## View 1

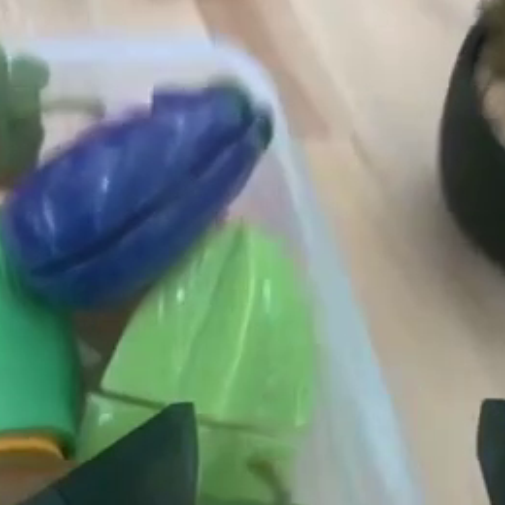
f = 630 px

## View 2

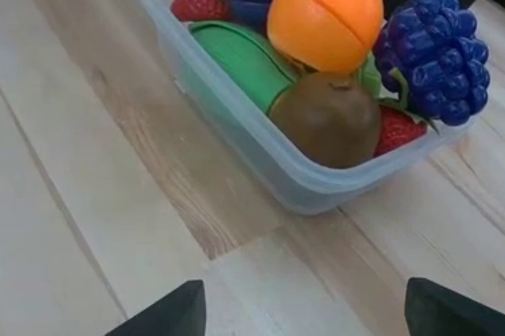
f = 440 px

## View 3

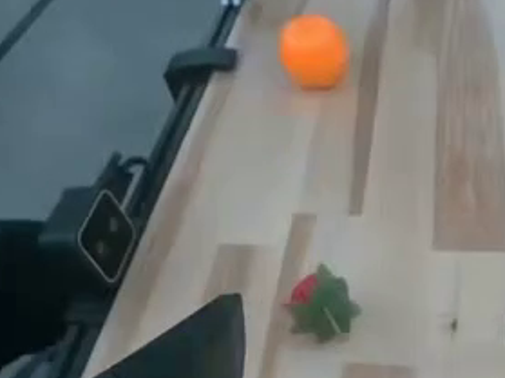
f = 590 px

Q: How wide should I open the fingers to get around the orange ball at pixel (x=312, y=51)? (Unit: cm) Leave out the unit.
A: 5.2
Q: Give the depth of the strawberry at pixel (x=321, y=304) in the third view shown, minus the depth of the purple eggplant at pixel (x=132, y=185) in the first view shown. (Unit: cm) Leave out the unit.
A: 16.8
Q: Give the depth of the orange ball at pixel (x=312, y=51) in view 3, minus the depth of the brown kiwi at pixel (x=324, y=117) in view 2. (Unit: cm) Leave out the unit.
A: 25.2
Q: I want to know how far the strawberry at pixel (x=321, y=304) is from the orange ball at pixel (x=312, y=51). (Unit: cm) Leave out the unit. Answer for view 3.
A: 21.6
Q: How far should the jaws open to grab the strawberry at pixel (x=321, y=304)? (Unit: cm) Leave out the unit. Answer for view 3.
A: 3.6
